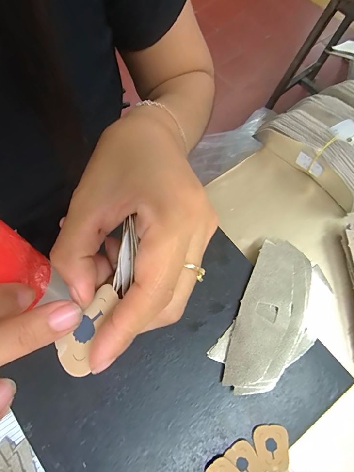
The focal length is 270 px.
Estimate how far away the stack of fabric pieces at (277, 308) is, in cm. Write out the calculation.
Edge pixels: (305, 256), (235, 394)
Real size ≈ 17.1 cm
Size in the image = √((305 - 235)² + (394 - 256)²) = 155 px
Depth = focal length × real size / size in the image = 270 × 17.1 / 155 = 29.8 cm
